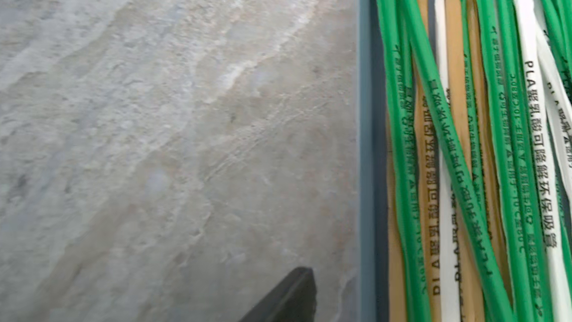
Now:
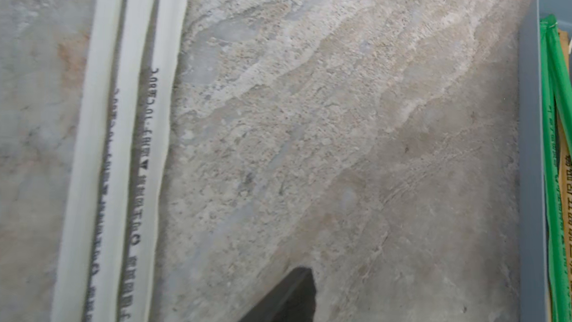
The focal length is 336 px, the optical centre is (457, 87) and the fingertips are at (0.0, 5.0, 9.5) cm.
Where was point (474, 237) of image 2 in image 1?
[320, 199]
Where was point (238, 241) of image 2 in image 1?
[10, 253]
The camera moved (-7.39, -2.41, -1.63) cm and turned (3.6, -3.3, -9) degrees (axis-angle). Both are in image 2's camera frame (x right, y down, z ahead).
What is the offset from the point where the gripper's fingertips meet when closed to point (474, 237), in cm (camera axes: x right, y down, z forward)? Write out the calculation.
In image 1: (320, 199)
Lens distortion: small
With the camera's turn undone = (320, 199) rotated by (-3.6, 3.3, 9) degrees = (322, 198)
Shift in x = 322 − 474 = -152 px
Pixels from centre = 322 − 457 = -135 px
Depth = (focal length × move right − pixels from centre × move ahead) ÷ shift = (336 × (-7.39) − (-135) × (-1.63)) ÷ (-152) = (-2483.04 − 220.05) ÷ (-152) = -2703.09 ÷ (-152) = 17.8 cm
Right of the camera ≈ 0.9 cm
Down from the camera ≈ 7.4 cm
Offset = (right, down, depth) − fingertips = (0.9, 7.4, 17.8) − (0.0, 5.0, 9.5) = (0.9, 2.4, 8.3) cm
Between the fingers? no
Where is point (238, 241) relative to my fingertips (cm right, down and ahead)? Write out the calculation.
In image 1: (10, 253)
Lens distortion: small
With the camera's turn undone = (10, 253) rotated by (-3.6, 3.3, 9) degrees = (29, 198)
Shift in x = 29 − 238 = -209 px
Pixels from centre = 29 − 457 = -428 px
Depth = (focal length × move right − pixels from centre × move ahead) ÷ shift = (336 × (-7.39) − (-428) × (-1.63)) ÷ (-209) = (-2483.04 − 697.64) ÷ (-209) = -3180.68 ÷ (-209) = 15.2 cm
Right of the camera ≈ -9.9 cm
Down from the camera ≈ 6.5 cm
Offset = (right, down, depth) − fingertips = (-9.9, 6.5, 15.2) − (0.0, 5.0, 9.5) = (-9.9, 1.5, 5.7) cm
Between the fingers? no
